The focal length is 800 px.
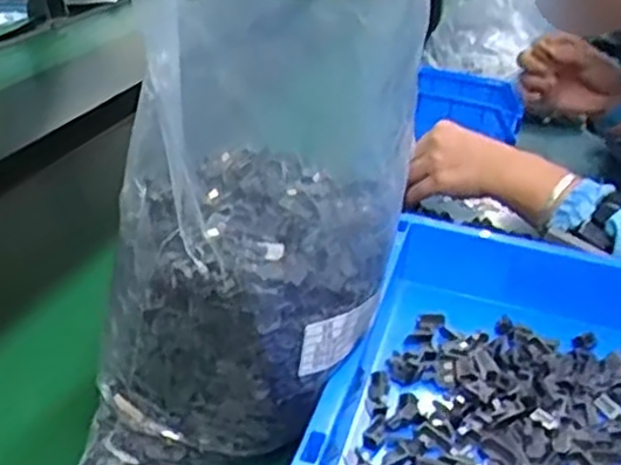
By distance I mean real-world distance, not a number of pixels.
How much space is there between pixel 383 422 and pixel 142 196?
0.677ft

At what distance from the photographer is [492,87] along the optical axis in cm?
102.3

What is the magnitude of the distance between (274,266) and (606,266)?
329mm

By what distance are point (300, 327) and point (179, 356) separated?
0.066 m

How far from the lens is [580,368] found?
57.3 cm

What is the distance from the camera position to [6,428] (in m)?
0.495

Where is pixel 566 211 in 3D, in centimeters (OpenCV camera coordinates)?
(22.2, -1.9, 70.8)

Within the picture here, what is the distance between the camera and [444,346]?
58.6cm

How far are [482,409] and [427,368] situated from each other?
0.177 ft

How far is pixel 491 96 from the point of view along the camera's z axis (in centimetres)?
101.6

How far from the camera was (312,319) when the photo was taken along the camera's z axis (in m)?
0.432

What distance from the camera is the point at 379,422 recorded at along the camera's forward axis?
50.7cm

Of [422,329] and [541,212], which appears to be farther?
[541,212]

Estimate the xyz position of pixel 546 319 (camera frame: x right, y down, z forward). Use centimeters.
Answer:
(19.3, 7.1, 66.9)

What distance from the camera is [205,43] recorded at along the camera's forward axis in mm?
513

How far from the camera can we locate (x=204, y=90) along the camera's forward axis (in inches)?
20.96

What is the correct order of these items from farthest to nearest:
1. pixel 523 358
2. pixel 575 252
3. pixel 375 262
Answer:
pixel 575 252 → pixel 523 358 → pixel 375 262

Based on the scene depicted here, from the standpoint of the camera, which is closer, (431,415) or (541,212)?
(431,415)

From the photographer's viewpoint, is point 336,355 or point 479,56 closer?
point 336,355

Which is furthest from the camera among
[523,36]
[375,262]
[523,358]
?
[523,36]

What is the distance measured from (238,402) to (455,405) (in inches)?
6.16

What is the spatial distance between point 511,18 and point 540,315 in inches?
21.73

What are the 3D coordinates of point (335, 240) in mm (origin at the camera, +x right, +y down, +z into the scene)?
(14, 5, 454)
